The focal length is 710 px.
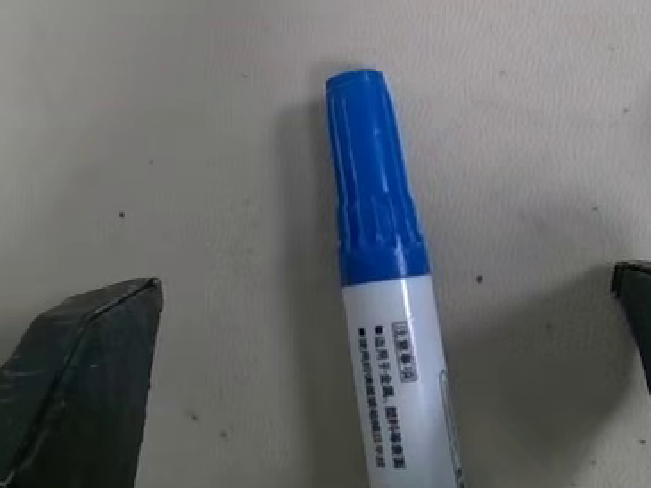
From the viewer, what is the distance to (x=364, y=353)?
100 millimetres

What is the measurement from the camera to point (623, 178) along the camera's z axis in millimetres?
108

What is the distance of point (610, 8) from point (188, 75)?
0.233 ft

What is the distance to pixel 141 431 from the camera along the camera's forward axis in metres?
0.091

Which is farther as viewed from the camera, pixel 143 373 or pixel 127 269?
pixel 127 269

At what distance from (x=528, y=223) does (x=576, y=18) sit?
0.034m

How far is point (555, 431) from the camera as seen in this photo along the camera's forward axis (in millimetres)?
105

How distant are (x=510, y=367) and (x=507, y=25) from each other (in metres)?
0.055

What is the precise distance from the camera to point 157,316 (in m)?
0.096

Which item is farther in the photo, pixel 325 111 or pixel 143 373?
pixel 325 111

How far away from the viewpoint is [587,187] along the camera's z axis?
0.355 ft

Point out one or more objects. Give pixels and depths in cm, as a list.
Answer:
- blue-capped marker (395, 374): 9.8 cm

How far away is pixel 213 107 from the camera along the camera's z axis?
12.1 cm

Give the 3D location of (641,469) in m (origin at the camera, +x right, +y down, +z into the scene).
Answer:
(0.045, 0.033, 0.102)

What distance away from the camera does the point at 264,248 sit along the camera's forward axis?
116mm

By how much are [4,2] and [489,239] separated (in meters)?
0.101

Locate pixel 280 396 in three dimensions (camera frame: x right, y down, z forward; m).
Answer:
(-0.007, 0.024, 0.113)
